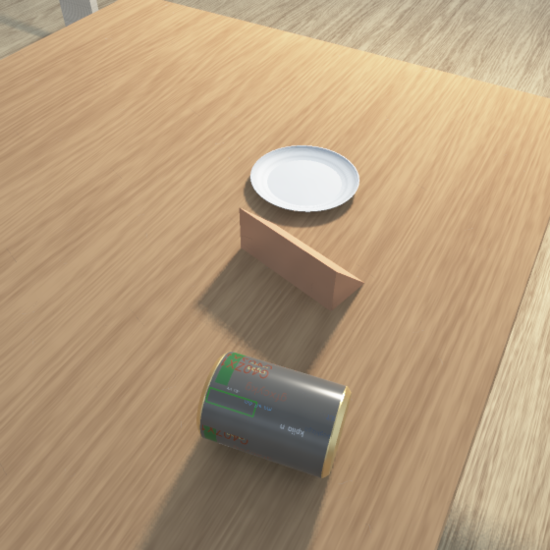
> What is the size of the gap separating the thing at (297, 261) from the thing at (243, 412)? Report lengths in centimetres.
11.3 centimetres
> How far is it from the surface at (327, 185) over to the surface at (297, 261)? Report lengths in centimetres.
18.3 centimetres
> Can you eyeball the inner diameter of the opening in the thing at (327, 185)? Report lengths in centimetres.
13.7 centimetres
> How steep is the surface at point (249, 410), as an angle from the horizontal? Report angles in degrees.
35 degrees
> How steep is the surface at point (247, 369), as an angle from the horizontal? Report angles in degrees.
14 degrees
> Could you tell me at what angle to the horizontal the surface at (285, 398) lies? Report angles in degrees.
9 degrees
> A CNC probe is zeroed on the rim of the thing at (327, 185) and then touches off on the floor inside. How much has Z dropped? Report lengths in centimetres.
0.9 centimetres
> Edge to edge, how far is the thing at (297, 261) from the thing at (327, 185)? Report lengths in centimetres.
2.2 centimetres
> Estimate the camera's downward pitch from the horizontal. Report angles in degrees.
47 degrees
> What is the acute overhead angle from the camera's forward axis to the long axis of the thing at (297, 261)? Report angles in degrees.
47 degrees
